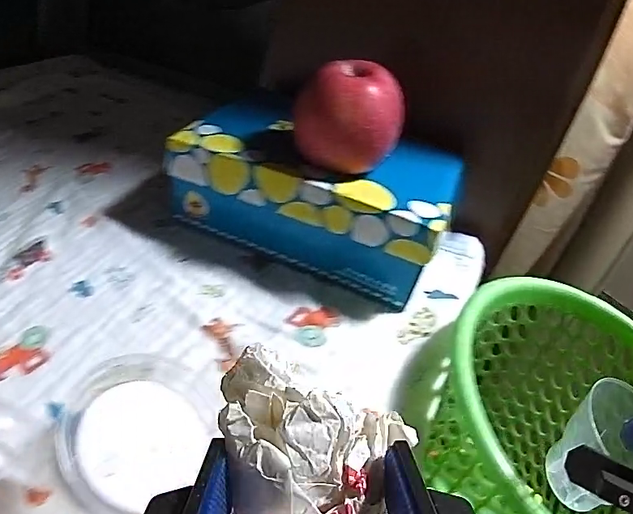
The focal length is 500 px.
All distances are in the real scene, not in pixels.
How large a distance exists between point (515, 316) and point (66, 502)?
36.3 cm

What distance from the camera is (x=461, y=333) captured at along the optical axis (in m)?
0.310

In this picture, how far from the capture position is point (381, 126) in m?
0.348

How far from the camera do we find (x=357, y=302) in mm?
393

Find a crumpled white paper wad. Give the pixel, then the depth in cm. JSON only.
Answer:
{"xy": [307, 443], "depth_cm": 10.8}

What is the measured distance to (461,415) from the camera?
10.31 inches

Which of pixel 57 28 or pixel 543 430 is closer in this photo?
pixel 543 430

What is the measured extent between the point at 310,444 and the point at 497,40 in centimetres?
41.5

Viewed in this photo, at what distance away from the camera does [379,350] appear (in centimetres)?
35.5

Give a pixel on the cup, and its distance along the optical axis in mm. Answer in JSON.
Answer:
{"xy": [619, 443], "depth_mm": 218}

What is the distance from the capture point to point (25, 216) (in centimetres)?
39.5

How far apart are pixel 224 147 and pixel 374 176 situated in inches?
4.68

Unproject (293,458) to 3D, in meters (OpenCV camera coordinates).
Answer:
(-0.005, 0.045, 0.106)

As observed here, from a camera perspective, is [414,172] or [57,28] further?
[57,28]

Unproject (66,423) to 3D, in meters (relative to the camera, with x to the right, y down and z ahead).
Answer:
(-0.148, 0.095, 0.257)

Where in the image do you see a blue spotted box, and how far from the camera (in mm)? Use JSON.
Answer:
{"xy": [315, 200], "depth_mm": 361}

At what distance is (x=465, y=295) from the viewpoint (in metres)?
0.417

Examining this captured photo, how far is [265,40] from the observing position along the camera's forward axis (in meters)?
0.622

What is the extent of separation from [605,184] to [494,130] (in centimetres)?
52.9

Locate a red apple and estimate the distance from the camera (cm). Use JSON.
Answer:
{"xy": [348, 115], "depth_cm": 33.8}

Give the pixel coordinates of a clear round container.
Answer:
(137, 435)

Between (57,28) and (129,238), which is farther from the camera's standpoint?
(57,28)

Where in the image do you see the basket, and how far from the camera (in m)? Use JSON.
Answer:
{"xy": [518, 362], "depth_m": 0.432}
